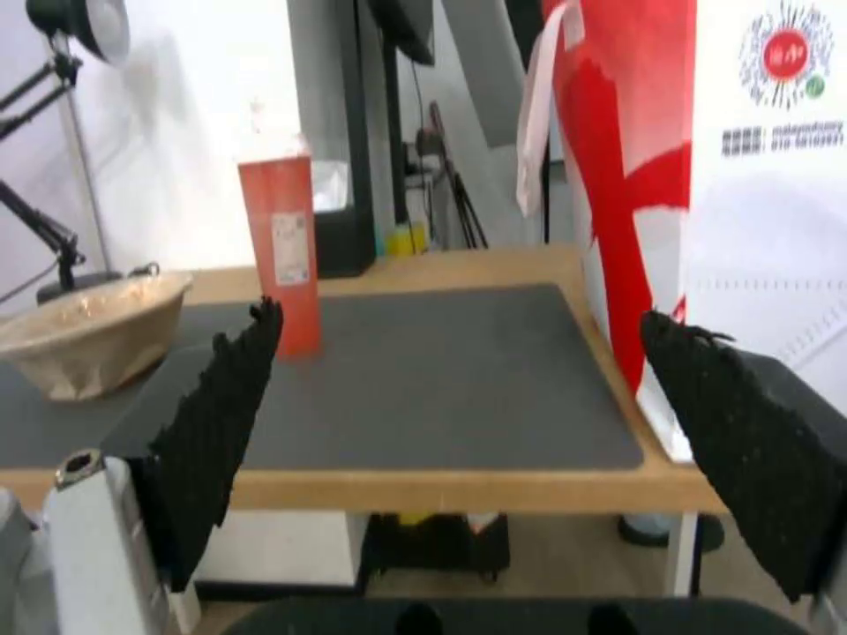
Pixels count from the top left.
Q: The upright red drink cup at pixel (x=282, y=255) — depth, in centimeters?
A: 47.1 cm, roughly.
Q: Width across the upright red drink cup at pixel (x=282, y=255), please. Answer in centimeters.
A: Probably around 6.3 cm.
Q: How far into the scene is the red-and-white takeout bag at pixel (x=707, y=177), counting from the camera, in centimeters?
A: Close to 26.4 cm.
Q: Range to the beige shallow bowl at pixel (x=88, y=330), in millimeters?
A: Maybe 420 mm.
